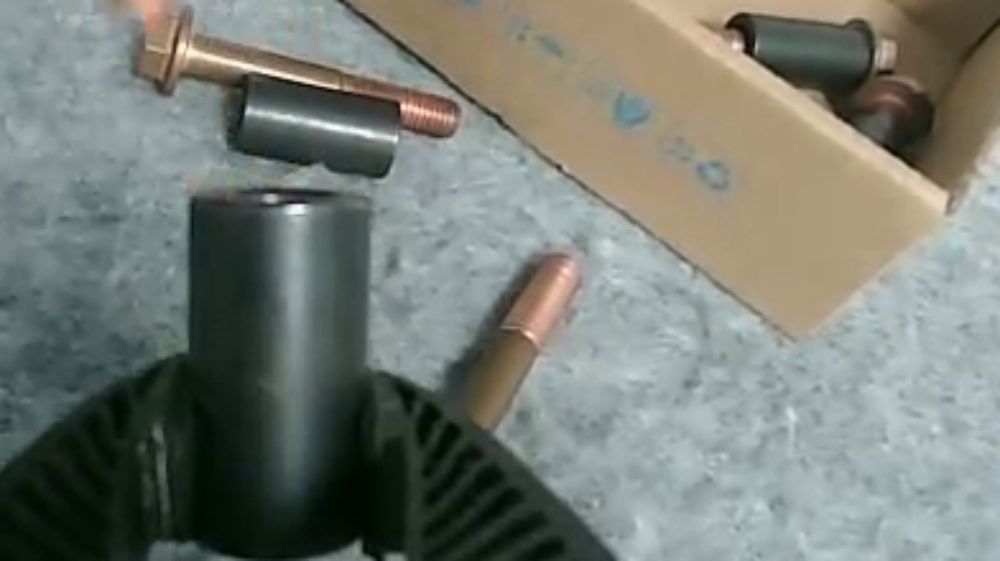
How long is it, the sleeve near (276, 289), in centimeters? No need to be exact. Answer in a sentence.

The longest side of the sleeve near (276, 289) is approximately 4 centimeters.

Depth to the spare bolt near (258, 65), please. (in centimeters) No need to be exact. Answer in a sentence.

The spare bolt near (258, 65) is at a depth of 26 centimeters.

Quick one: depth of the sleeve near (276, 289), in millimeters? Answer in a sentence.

Looking through the camera, the sleeve near (276, 289) is about 111 millimeters away.

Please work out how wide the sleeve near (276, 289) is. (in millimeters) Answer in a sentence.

The sleeve near (276, 289) has a width of 18 millimeters.

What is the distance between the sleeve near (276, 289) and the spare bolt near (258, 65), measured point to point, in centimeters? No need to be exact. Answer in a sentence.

In the real scene, the sleeve near (276, 289) and the spare bolt near (258, 65) are separated by 15 centimeters, point to point.

